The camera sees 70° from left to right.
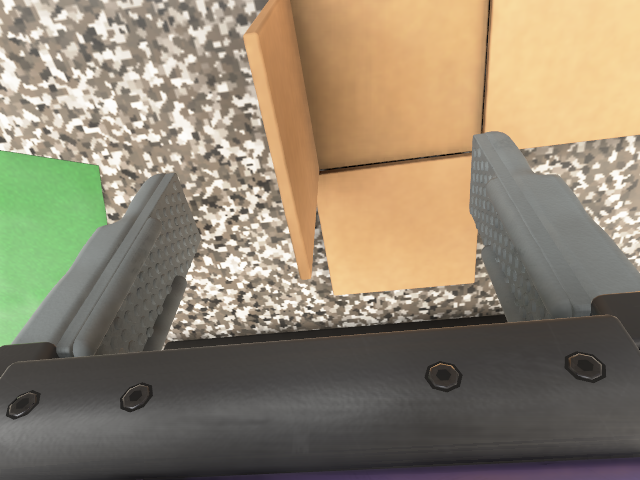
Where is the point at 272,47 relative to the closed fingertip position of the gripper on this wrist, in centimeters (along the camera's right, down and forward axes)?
(-1.5, -3.7, -2.6)

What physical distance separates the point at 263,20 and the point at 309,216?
0.225ft

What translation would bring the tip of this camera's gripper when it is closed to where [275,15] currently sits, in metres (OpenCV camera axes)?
(-0.015, -0.052, -0.015)

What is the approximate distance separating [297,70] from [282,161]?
0.209 feet

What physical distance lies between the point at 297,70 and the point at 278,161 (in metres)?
0.064

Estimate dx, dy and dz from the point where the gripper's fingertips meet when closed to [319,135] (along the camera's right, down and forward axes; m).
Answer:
(-0.002, -0.032, 0.057)

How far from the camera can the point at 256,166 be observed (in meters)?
0.227

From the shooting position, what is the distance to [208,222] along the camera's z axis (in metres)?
0.248

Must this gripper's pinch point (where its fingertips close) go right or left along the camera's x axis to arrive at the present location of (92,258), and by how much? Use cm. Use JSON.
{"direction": "left", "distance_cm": 5.9}

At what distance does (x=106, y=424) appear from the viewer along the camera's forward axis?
0.062 metres

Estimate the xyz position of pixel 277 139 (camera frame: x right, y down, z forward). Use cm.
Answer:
(-1.2, -2.8, 12.5)

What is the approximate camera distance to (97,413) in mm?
64

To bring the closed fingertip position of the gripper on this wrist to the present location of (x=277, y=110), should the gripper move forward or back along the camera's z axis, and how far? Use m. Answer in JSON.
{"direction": "back", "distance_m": 0.028}

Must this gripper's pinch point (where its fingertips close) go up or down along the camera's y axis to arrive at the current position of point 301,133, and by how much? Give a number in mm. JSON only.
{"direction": "up", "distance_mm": 23}

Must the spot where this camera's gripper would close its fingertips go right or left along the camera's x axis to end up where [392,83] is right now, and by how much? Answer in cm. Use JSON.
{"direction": "right", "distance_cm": 2.9}

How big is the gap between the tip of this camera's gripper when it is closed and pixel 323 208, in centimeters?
7.6

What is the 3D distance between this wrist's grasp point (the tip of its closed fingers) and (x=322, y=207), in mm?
75

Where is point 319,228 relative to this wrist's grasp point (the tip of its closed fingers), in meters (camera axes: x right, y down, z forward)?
(-0.002, 0.010, 0.095)

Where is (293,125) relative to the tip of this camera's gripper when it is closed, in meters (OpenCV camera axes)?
(-0.011, -0.022, -0.002)

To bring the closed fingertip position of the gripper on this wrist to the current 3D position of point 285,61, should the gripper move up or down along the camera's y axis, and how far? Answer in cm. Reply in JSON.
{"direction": "up", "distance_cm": 4.2}
